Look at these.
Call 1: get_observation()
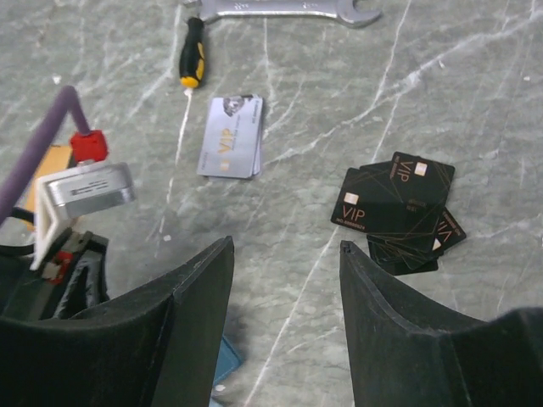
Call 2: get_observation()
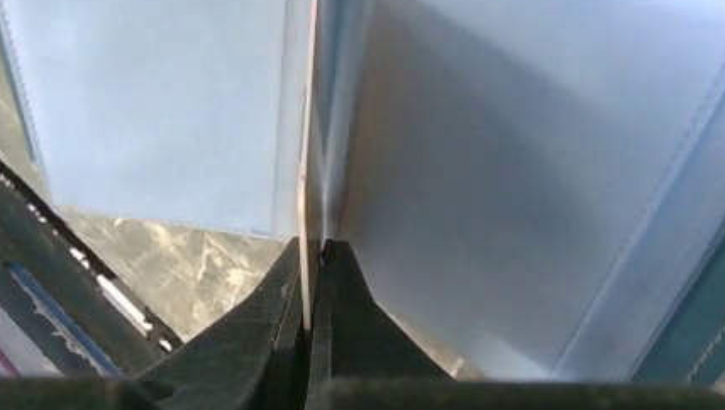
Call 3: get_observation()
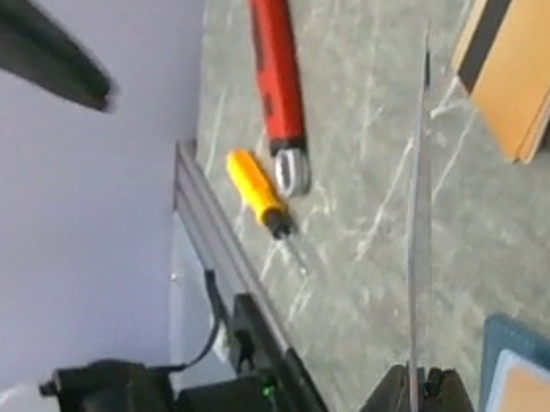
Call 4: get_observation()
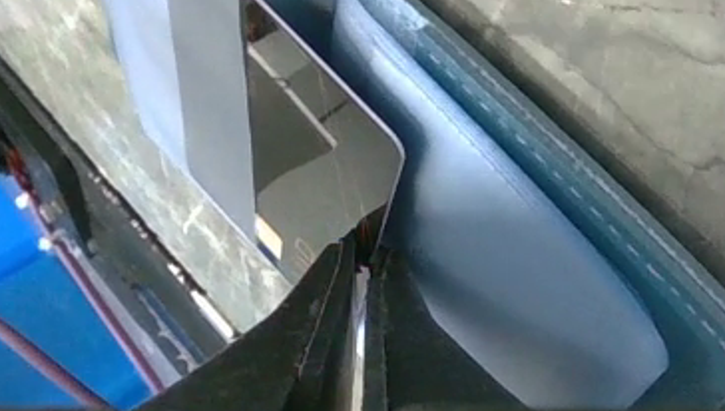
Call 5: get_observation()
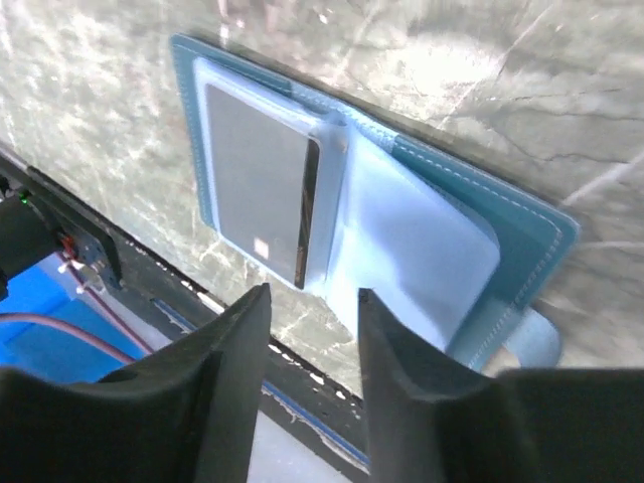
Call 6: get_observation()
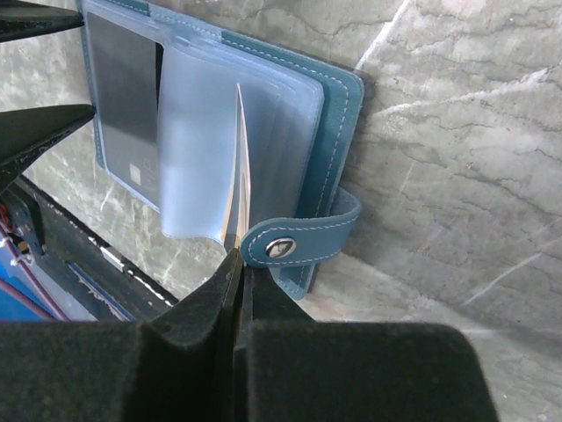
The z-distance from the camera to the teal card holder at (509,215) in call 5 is 13 cm.
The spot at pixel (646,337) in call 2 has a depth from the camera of 12 cm.
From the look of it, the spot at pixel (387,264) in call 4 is 13 cm from the camera.
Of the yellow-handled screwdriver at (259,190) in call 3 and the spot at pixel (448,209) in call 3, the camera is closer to the spot at pixel (448,209) in call 3.
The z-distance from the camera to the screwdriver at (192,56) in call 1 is 39 cm.
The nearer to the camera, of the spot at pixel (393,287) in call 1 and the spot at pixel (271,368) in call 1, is the spot at pixel (393,287) in call 1.
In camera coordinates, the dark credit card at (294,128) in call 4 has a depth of 14 cm.
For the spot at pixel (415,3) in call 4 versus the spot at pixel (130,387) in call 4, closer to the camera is the spot at pixel (415,3) in call 4.
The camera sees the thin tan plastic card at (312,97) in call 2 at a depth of 13 cm.
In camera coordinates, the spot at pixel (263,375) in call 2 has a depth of 8 cm.
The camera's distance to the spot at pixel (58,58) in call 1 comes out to 47 cm.
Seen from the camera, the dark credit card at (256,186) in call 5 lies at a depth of 18 cm.
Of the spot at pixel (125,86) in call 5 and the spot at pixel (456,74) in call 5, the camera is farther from the spot at pixel (125,86) in call 5.
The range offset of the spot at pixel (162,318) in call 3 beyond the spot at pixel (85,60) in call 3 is 74 cm.
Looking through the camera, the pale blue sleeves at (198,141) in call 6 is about 15 cm away.
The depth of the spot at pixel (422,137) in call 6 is 12 cm.
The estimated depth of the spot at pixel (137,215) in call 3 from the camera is 82 cm.
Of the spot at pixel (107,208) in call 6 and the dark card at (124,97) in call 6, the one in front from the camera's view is the dark card at (124,97) in call 6.
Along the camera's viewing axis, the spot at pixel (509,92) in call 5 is 11 cm out.
